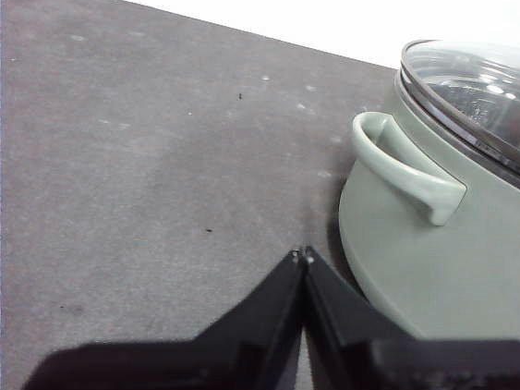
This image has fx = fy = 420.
Say whether the steamer at (462, 249) is left of the gripper.
1: No
2: Yes
=> 1
Given the gripper's current pointing direction, how far ahead of the fingertips is the steamer at (462, 249)?
1: 36 mm
2: 60 mm
3: 100 mm
=> 2
